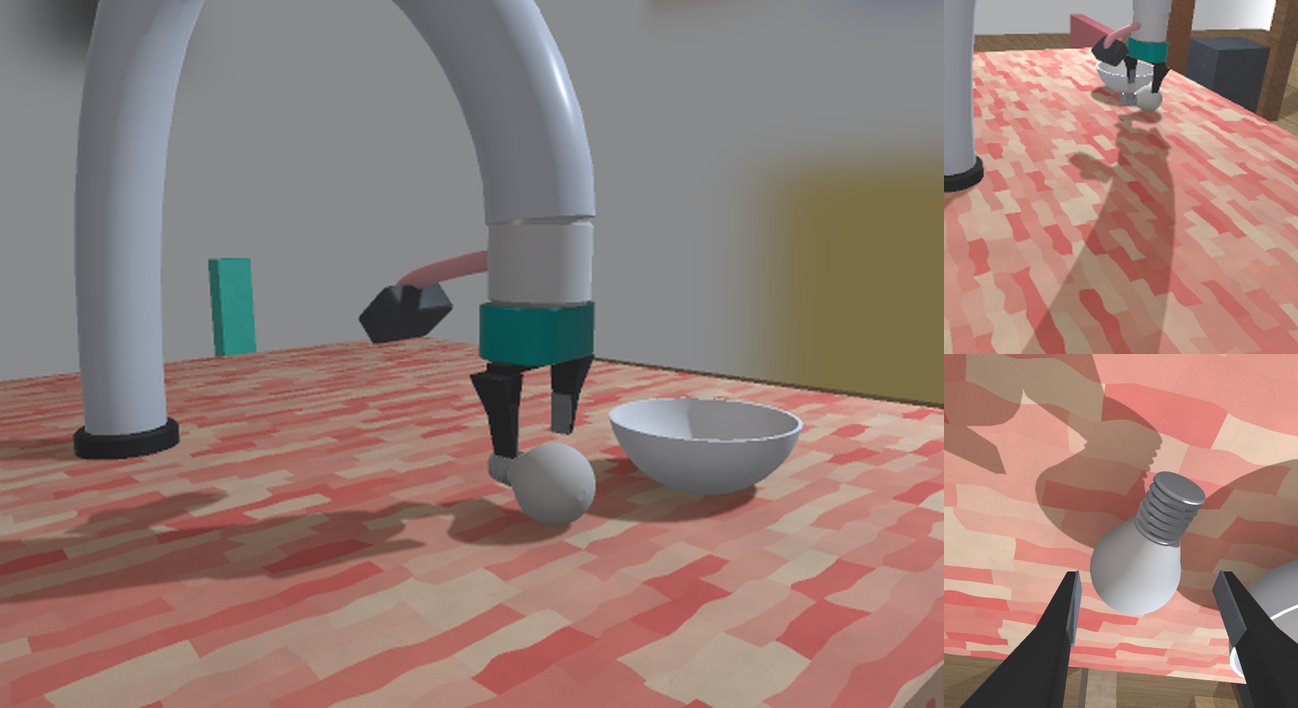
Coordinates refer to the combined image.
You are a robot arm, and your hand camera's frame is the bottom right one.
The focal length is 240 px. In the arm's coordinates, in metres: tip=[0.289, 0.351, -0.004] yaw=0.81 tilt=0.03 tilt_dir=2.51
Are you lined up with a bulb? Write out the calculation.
Bulb: pixel (1147, 548)
Going straight down, the gripper lands at: (1147, 575)
Error right in the image ≈ -0.001 m
Error up in the image ≈ 0.011 m
Image right, in the arm's axes = (cos(yaw), sin(yaw)) = (cos(0.81), sin(0.81)) = (0.689, 0.724)
Image up, in the arm's axes = (-sin(yaw), cos(yaw)) = (-0.724, 0.689)
Move = error right × image right + error up × image up = -0.001 × (0.689, 0.724) + 0.011 × (-0.724, 0.689) = (-0.009, 0.007) m
New position = tip + move = (0.289, 0.351) + (-0.009, 0.007) = (0.280, 0.358) m
Distance to move = √((-0.009)² + 0.007²) = 0.011 m
Lined up (within 0.02 m)? 0.011 < 0.02, so yes
